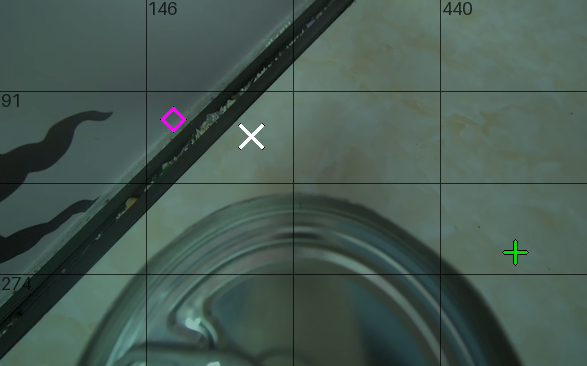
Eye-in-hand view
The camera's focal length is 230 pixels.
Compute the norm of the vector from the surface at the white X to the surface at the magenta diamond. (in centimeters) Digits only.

10.1

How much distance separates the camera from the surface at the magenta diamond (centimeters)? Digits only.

22.5

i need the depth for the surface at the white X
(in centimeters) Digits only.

17.6

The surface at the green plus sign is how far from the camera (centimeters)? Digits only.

15.6

